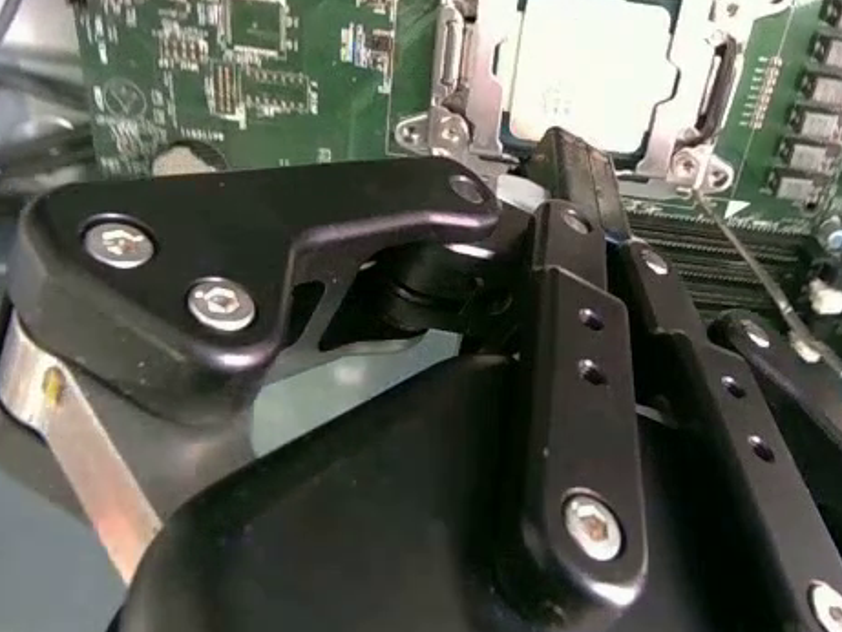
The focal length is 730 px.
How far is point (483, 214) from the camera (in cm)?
10.9
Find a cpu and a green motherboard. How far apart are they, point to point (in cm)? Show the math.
Cpu: pixel (587, 61), depth ≈ 19.5 cm
Green motherboard: pixel (243, 24), depth ≈ 20.1 cm
Offset across the image ≈ 9.6 cm
Depth offset = 20.1 - 19.5 = 0.6 cm
Total distance = sqrt(offset across the image^2 + depth offset^2) = sqrt(9.6^2 + 0.6^2) = 9.6 cm
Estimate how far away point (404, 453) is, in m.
0.07
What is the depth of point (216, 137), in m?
0.22
